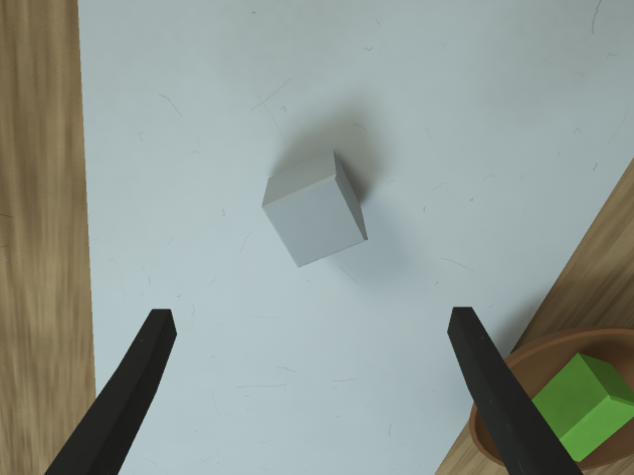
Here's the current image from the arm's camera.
point column 285, row 323 depth value: 233 mm
Euclidean distance the block at column 586, row 404 to point column 285, row 323: 164 mm
the cube at column 314, row 209 distance from lens: 162 mm
nearer of point column 115, row 154 and point column 393, row 433: point column 115, row 154
the block at column 586, row 404 depth: 222 mm
point column 220, row 217 camera distance: 200 mm
